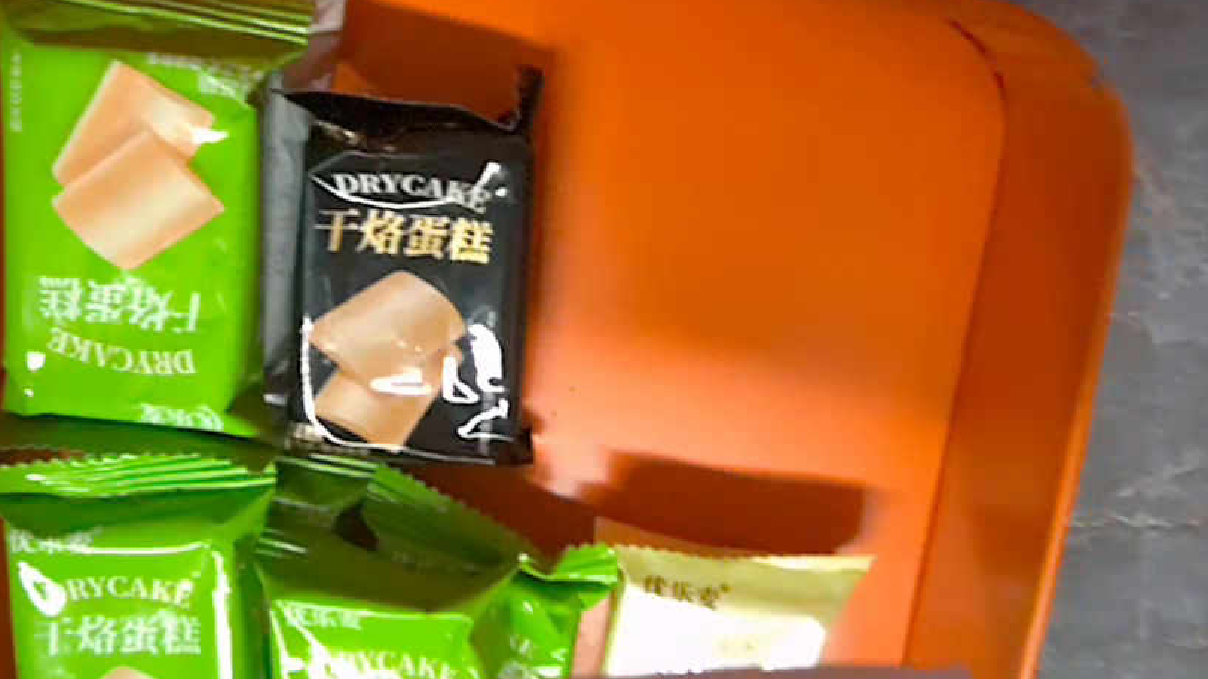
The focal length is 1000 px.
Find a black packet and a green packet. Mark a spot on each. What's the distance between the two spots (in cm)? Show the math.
Black packet: at (395, 187), depth: about 18.2 cm
Green packet: at (128, 76), depth: about 17.0 cm
Offset across the image: about 4.6 cm
Depth offset = 18.2 - 17.0 = 1.2 cm
Straight-line distance = sqrt(offset across the image^2 + depth offset^2) = sqrt(4.6^2 + 1.2^2) = 4.8 cm
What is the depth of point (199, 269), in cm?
17.7
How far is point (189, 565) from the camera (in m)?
0.19
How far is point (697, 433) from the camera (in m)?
0.21
